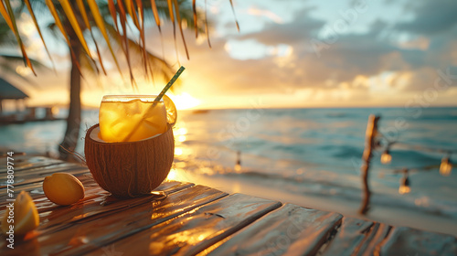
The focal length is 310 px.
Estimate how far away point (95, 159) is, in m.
0.450
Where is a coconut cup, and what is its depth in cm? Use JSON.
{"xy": [129, 163], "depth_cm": 44.2}
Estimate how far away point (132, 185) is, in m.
0.452
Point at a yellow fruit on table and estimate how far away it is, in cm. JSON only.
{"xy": [63, 188], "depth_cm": 42.1}
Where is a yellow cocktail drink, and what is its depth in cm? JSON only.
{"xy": [131, 118], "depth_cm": 46.0}
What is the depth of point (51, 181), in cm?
42.9
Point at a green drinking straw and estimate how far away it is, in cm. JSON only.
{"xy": [156, 101], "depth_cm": 47.3}
